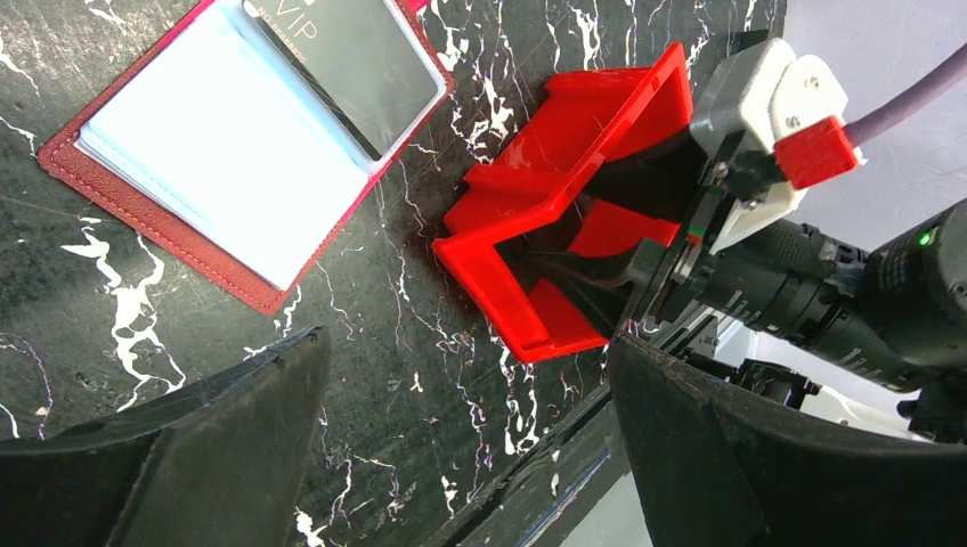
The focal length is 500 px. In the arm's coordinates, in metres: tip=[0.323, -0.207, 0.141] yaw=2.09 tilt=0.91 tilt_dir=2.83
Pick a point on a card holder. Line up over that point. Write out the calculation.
Card holder: at (68, 164)
Spot straight below the gripper: (294, 259)
Offset right in the image ~ -0.075 m
Offset up in the image ~ 0.049 m
Image right, in the arm's axes = (cos(yaw), sin(yaw)) = (cos(2.09), sin(2.09)) = (-0.496, 0.868)
Image up, in the arm's axes = (-sin(yaw), cos(yaw)) = (-0.868, -0.496)
Move = offset right * image right + offset up * image up = -0.075 * (-0.496, 0.868) + 0.049 * (-0.868, -0.496) = (-0.005, -0.089) m
New position = tip + move = (0.323, -0.207) + (-0.005, -0.089) = (0.318, -0.296) m
Distance to move = sqrt((-0.005)**2 + (-0.089)**2) = 0.089 m
Lined up already (within 0.02 m)? 0.089 >= 0.02, so no
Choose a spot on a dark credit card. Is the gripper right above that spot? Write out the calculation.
Dark credit card: at (340, 39)
Spot straight below the gripper: (294, 259)
Offset right in the image ~ 0.029 m
Offset up in the image ~ 0.096 m
Image right, in the arm's axes = (cos(yaw), sin(yaw)) = (cos(2.09), sin(2.09)) = (-0.496, 0.868)
Image up, in the arm's axes = (-sin(yaw), cos(yaw)) = (-0.868, -0.496)
Move = offset right * image right + offset up * image up = 0.029 * (-0.496, 0.868) + 0.096 * (-0.868, -0.496) = (-0.098, -0.022) m
New position = tip + move = (0.323, -0.207) + (-0.098, -0.022) = (0.225, -0.229) m
Distance to move = sqrt((-0.098)**2 + (-0.022)**2) = 0.100 m
Lined up (within 0.02 m)? 0.100 >= 0.02, so no
